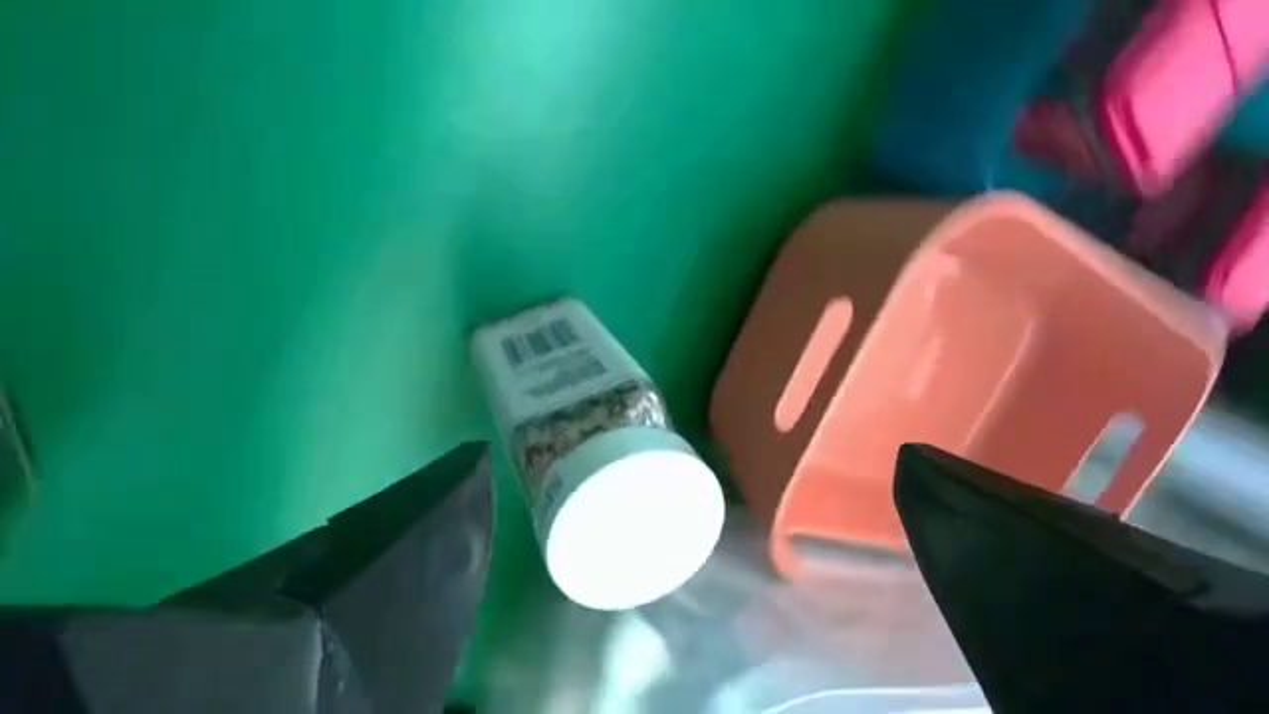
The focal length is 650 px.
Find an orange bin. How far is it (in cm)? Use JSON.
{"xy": [974, 377], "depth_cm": 33.2}
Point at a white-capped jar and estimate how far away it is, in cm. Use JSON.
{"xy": [593, 467], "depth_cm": 14.3}
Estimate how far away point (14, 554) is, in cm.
19.2
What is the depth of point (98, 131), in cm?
16.3
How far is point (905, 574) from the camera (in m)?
0.25
